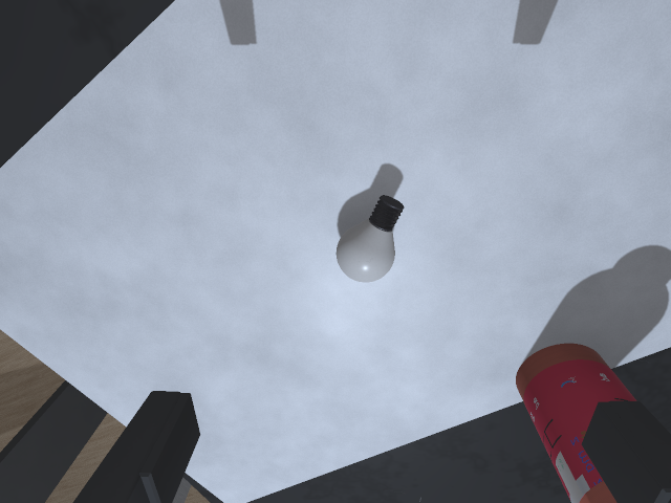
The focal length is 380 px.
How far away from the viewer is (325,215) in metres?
0.214

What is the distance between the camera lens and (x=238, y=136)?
0.196 meters

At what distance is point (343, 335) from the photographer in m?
0.253

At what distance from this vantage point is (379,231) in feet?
0.626

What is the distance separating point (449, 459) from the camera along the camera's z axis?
0.306m

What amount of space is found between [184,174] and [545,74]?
188mm

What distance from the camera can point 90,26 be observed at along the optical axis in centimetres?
17.7

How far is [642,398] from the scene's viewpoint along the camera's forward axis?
0.869 ft

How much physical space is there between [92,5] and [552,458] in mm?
330

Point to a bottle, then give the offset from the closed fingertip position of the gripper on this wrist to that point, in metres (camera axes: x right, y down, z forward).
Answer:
(567,411), offset (0.116, 0.046, 0.113)

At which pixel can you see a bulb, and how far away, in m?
[370,243], 0.190 m

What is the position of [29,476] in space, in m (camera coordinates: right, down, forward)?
(-0.848, 0.624, 1.048)

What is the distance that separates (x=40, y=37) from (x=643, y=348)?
15.07 inches

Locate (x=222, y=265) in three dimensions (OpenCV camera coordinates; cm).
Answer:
(-6.9, 0.9, 23.3)

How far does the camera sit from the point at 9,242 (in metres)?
0.233

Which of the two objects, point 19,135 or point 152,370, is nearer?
point 19,135

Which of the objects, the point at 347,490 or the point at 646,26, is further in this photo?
the point at 347,490

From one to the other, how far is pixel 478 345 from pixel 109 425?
1.837 metres
